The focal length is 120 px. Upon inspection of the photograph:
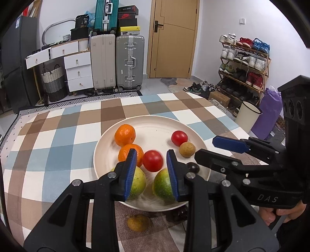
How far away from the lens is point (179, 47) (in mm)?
1830

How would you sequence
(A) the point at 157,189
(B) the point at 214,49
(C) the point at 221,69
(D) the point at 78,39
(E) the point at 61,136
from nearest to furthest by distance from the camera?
1. (A) the point at 157,189
2. (E) the point at 61,136
3. (D) the point at 78,39
4. (C) the point at 221,69
5. (B) the point at 214,49

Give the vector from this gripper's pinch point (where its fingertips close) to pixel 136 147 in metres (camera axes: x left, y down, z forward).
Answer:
(0.023, 0.004, 0.047)

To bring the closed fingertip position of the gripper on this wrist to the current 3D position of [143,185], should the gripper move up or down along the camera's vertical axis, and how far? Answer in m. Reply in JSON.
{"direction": "down", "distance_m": 0.041}

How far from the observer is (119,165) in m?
0.093

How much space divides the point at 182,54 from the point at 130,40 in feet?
3.915

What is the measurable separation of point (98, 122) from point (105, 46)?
1248 mm

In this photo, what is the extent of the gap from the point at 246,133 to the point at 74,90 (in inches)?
65.80

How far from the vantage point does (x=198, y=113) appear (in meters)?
0.340

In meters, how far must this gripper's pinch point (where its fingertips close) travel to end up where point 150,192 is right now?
0.072

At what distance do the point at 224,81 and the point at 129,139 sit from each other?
1693 mm

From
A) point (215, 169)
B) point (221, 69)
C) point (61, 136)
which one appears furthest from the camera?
point (221, 69)

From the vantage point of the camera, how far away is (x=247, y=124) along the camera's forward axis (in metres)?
0.884

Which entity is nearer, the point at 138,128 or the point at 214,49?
the point at 138,128

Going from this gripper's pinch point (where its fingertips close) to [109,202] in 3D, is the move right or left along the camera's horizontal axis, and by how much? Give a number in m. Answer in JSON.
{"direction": "left", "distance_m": 0.023}

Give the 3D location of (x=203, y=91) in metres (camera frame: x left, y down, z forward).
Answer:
(-0.735, -0.423, 1.534)

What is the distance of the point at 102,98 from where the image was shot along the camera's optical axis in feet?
4.346

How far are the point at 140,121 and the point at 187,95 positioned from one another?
0.267 m

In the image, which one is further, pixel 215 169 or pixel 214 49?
pixel 214 49

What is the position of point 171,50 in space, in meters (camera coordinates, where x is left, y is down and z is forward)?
(-0.356, -1.256, 1.828)

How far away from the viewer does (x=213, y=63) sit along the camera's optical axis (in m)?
1.669

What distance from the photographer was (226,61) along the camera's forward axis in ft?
4.219

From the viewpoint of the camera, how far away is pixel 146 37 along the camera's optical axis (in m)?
1.562

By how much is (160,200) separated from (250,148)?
14.8 centimetres

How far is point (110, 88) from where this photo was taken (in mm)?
1421

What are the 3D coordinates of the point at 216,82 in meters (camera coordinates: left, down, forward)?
(-1.089, -0.658, 1.707)

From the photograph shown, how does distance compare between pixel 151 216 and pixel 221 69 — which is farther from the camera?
pixel 221 69
